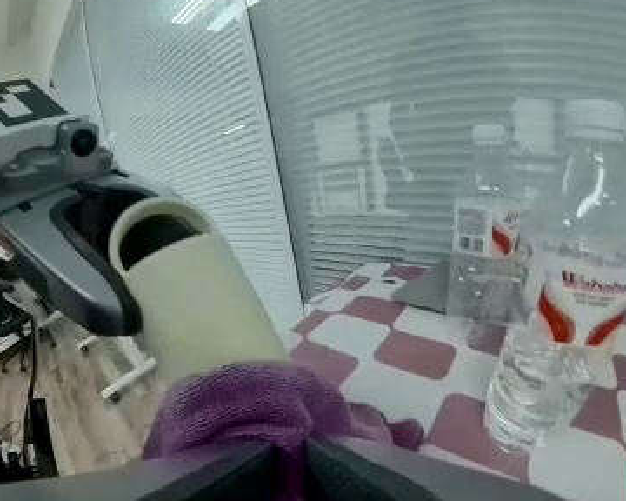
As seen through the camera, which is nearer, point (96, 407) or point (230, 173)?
point (230, 173)

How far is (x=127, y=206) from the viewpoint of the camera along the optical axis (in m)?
0.153

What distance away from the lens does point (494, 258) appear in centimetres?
22.6

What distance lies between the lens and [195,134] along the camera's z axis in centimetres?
75.7

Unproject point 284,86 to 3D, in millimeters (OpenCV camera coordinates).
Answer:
(-59, -371, 560)

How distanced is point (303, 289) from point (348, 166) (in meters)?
0.354

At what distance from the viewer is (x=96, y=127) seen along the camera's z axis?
0.135m

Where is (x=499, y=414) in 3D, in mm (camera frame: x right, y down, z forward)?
(142, 114, 148)

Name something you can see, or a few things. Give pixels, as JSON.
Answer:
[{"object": "purple cloth", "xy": [246, 409]}]

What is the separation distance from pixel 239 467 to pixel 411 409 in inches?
7.47

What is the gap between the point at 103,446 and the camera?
0.812 meters

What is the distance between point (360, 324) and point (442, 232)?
26.2 centimetres

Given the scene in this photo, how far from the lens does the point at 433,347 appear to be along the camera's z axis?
27.5cm

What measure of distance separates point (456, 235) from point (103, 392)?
1.783m

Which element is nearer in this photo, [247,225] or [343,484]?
[343,484]

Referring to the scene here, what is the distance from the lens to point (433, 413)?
19.1 centimetres

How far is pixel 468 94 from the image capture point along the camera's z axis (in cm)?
38.1

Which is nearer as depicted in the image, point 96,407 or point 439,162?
point 439,162
